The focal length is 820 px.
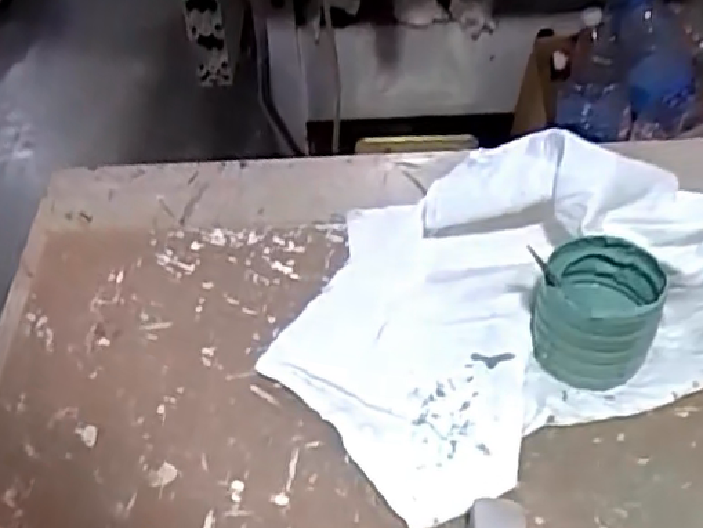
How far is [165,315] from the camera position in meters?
0.54

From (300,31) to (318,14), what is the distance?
0.08 meters

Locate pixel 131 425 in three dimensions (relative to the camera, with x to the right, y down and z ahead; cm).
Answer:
(-12.8, 9.4, 47.9)

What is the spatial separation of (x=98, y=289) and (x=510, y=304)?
0.28 metres

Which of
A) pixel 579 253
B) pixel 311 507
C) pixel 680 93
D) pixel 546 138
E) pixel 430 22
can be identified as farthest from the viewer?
pixel 430 22

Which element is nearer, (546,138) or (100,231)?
(546,138)

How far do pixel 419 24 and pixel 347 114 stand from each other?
22.8 cm

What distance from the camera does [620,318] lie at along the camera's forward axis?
0.43 metres

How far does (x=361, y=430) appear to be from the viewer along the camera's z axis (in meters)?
0.47

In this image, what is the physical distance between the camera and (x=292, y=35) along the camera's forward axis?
168.7cm

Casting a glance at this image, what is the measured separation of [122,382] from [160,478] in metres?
0.07

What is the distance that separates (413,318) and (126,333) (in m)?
0.18

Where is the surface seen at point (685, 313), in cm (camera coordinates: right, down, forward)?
(19.5, 2.9, 48.6)

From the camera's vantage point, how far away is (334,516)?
0.43 metres

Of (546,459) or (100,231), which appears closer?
(546,459)

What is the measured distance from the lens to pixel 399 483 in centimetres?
43.8

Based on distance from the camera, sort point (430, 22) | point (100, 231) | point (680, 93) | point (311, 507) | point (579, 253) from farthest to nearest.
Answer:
point (430, 22) > point (680, 93) > point (100, 231) > point (579, 253) > point (311, 507)

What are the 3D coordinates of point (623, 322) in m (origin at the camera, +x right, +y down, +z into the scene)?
(0.141, 0.030, 0.431)

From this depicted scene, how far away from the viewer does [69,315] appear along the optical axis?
0.54 meters

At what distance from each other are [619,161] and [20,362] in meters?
0.39

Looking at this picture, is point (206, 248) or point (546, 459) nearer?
point (546, 459)

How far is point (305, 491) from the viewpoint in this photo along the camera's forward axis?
0.44 m

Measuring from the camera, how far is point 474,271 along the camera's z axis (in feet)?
1.75
